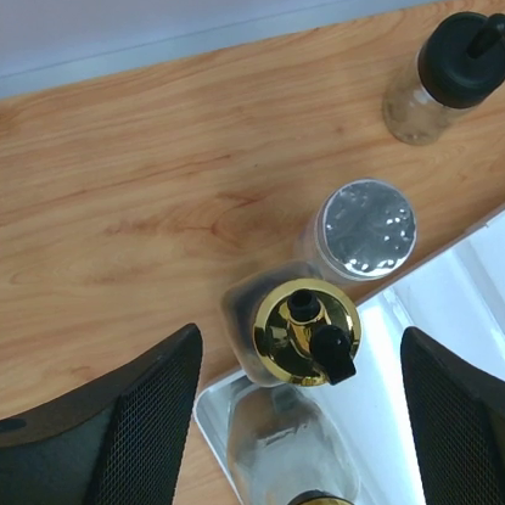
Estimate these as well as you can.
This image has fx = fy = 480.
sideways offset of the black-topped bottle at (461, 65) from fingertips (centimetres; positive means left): -11.0
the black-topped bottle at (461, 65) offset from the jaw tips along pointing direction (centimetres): 24.2
